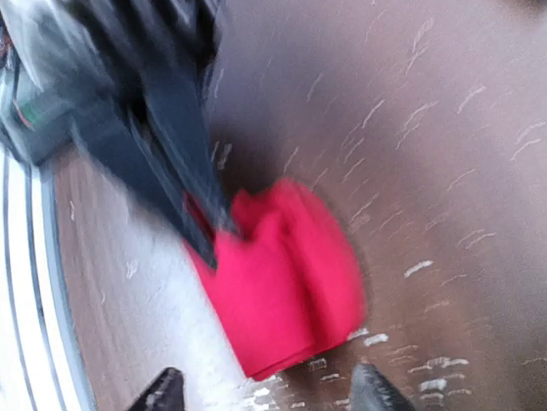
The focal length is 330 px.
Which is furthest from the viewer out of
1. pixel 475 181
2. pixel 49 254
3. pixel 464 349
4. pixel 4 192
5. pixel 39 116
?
pixel 4 192

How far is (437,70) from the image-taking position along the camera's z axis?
18.5 cm

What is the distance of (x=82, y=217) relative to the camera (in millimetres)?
190

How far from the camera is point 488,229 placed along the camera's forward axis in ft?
0.502

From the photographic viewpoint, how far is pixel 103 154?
0.336 feet

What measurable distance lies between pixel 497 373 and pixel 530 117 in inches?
6.14

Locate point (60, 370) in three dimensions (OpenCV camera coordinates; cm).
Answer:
(-13.2, 10.3, 16.0)

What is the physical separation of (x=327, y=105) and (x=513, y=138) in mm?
119

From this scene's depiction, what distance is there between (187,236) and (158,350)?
0.080 m

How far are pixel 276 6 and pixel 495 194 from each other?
19.8cm

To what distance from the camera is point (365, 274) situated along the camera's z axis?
15.7cm

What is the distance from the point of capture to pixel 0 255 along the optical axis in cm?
19.0

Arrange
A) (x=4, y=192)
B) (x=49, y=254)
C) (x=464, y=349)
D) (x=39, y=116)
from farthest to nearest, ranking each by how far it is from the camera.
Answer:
(x=4, y=192), (x=49, y=254), (x=464, y=349), (x=39, y=116)

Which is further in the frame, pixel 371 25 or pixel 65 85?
pixel 371 25

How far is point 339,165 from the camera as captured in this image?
6.90 inches

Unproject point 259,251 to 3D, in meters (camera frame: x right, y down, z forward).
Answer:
(-0.005, 0.018, 0.133)

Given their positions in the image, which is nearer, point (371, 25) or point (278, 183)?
point (278, 183)

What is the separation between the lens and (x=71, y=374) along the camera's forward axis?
15.9 centimetres

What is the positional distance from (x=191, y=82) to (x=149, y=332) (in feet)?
0.424

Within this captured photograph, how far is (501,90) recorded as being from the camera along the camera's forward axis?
175 mm

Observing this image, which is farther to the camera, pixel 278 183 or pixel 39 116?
pixel 278 183

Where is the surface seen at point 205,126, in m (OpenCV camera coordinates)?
(-0.025, -0.029, 0.117)

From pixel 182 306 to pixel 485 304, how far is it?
15.8 centimetres
